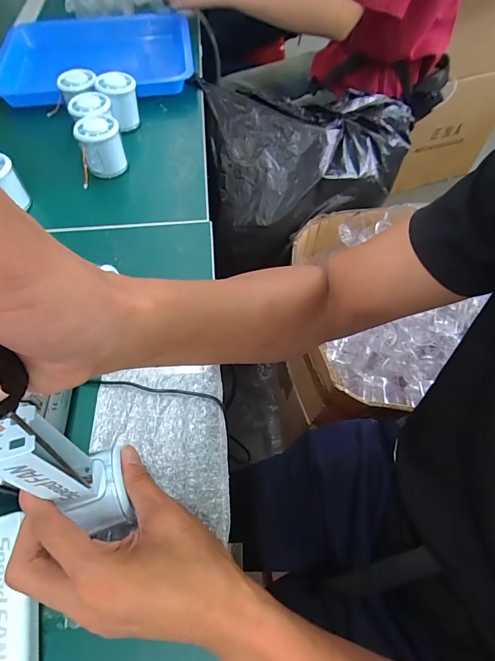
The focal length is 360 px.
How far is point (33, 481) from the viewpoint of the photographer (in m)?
0.232

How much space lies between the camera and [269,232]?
74.4cm

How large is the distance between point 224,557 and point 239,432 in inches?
33.09

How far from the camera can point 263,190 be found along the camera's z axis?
0.702 meters

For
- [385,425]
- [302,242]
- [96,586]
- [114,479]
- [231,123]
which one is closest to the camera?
[96,586]

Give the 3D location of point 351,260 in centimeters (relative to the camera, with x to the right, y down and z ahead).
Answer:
(8.6, -5.8, 30.9)

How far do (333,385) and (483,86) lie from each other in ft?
4.735

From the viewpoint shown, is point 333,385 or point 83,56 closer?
point 333,385

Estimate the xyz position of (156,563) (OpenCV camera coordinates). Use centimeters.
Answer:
(-5.3, 13.5, 20.3)

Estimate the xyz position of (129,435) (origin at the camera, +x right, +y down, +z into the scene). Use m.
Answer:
(-0.107, 0.096, 0.323)

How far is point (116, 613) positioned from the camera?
0.192 m

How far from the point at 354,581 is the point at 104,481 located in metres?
0.303

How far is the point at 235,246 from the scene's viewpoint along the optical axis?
0.755 meters

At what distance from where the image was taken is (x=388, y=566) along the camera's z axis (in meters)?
0.366

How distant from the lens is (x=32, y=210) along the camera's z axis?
49.8cm

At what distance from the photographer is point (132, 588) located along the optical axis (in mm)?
194

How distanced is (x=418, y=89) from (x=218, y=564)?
1.167 metres

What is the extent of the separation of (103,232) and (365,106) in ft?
2.231

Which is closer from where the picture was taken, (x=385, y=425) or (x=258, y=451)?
(x=385, y=425)

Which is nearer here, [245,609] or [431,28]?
[245,609]

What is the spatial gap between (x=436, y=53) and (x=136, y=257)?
880mm

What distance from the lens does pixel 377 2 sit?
0.716m

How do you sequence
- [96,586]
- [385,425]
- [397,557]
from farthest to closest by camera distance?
[385,425] → [397,557] → [96,586]
